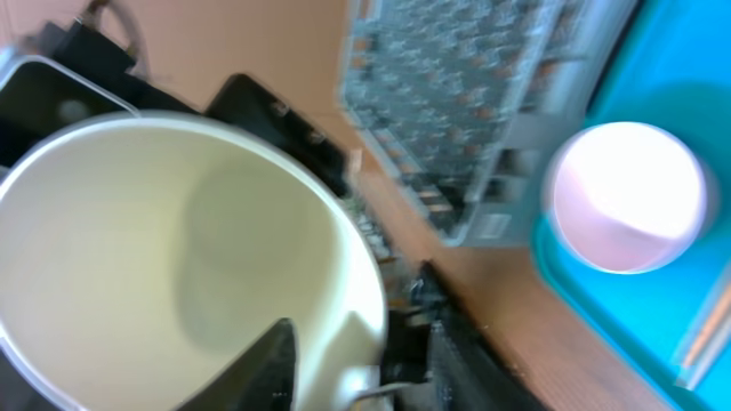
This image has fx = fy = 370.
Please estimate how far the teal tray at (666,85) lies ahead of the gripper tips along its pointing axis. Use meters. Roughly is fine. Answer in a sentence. For the fingertips to be even with the teal tray at (666,85), the arm must advance 0.24m.
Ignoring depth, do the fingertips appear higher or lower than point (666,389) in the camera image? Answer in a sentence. The fingertips are higher in the camera image.
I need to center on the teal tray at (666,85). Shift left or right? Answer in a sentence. Relative to the end effector, the teal tray at (666,85) falls on the right.
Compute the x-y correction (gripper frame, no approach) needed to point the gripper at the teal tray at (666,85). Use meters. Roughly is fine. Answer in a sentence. To center the teal tray at (666,85) on the tool axis, the gripper moves 0.24m right and 0.04m up.
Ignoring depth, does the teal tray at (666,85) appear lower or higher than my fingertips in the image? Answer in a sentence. The teal tray at (666,85) is higher in the image.
